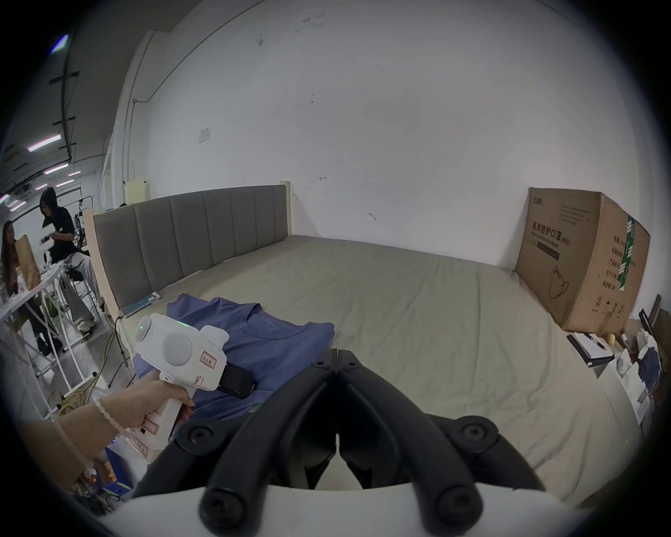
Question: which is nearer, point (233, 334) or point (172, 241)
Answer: point (233, 334)

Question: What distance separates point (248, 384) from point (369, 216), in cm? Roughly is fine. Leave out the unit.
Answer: 106

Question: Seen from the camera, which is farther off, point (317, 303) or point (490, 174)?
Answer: point (490, 174)

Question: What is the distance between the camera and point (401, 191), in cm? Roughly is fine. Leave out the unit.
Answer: 102

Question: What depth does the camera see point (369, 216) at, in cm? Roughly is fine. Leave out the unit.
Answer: 114

